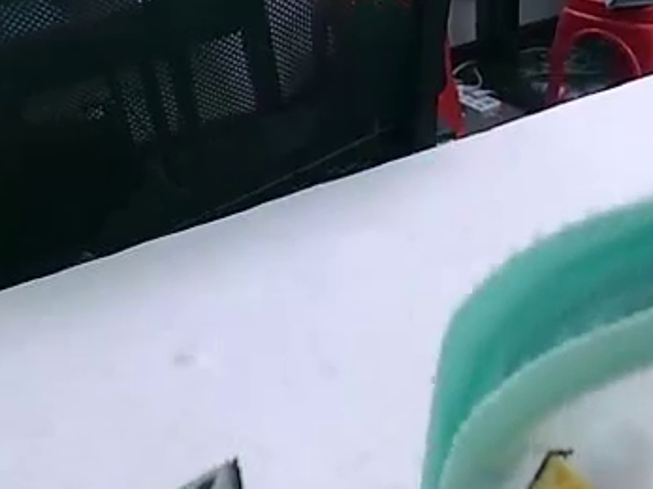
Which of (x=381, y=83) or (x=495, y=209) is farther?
(x=381, y=83)

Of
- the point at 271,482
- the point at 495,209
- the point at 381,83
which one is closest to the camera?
the point at 271,482

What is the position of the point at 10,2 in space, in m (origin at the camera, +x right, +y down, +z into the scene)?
(-0.199, -0.151, 0.544)

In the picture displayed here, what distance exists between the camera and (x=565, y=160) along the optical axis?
0.56m

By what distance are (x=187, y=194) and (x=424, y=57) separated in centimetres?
22.2

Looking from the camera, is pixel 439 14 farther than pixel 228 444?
Yes

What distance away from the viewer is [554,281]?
0.15 metres

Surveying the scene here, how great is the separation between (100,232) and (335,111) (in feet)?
0.71

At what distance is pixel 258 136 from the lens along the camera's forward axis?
0.70 metres

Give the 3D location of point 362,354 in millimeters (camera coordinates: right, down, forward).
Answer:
(18, 54, 417)

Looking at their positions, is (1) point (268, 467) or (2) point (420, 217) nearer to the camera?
(1) point (268, 467)

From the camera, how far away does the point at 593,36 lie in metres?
1.47

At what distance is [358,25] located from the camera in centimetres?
67.9

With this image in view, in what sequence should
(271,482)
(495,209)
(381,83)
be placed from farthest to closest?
(381,83) > (495,209) > (271,482)

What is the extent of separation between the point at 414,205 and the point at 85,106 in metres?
0.26

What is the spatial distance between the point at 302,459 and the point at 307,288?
129 mm

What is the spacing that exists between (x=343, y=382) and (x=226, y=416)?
57mm

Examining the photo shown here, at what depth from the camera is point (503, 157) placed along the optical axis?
574 mm

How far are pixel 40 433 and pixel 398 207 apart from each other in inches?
9.97

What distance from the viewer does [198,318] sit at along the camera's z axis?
458 mm

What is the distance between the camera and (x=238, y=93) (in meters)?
0.67

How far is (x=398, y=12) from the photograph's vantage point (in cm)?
68.8

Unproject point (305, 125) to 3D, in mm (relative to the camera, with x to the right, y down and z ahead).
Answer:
(-17, -98, 711)
